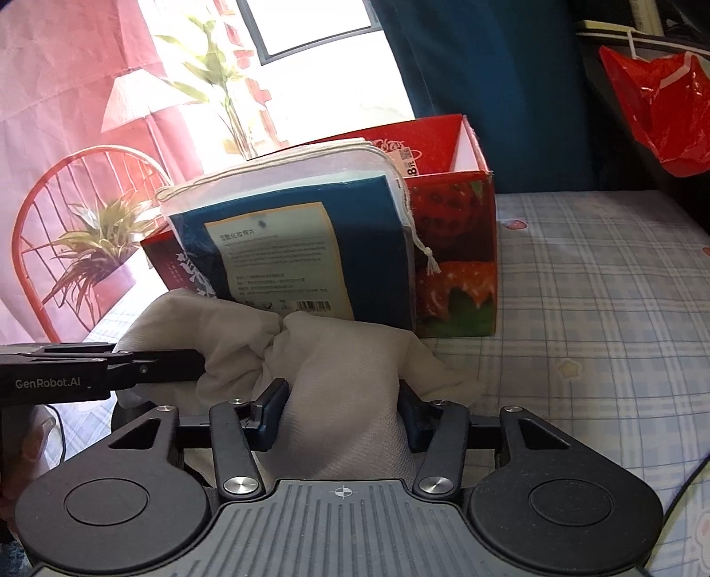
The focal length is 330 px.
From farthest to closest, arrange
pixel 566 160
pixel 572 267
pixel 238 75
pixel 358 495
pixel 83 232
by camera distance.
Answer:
pixel 238 75, pixel 83 232, pixel 566 160, pixel 572 267, pixel 358 495

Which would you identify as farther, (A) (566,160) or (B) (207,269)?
(A) (566,160)

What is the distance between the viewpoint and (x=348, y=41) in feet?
4.809

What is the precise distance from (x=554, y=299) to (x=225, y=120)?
879 millimetres

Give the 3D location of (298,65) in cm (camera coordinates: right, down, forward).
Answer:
(-24.0, -147.0, 158.5)

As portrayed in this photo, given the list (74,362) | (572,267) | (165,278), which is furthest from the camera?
(165,278)

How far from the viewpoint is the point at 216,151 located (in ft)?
2.483

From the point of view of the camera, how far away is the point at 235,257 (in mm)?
219

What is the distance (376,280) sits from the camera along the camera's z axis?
0.195 meters

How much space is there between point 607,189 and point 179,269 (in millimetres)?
583

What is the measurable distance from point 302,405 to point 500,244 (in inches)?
11.61

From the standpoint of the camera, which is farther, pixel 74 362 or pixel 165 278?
pixel 165 278

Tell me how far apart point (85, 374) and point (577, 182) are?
0.581 metres

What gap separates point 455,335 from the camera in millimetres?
244

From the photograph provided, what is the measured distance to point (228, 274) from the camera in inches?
9.19

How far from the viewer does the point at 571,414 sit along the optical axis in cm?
16.4

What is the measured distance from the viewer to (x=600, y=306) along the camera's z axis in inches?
8.40

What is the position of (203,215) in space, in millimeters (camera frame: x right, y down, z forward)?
(-91, -64, 205)

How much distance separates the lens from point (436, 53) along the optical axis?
0.344 metres

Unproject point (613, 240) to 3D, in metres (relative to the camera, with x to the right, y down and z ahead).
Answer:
(0.301, -0.077, 0.263)

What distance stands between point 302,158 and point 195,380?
0.136 meters

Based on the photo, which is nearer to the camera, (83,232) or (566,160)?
(566,160)

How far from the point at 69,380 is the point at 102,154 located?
2.016ft
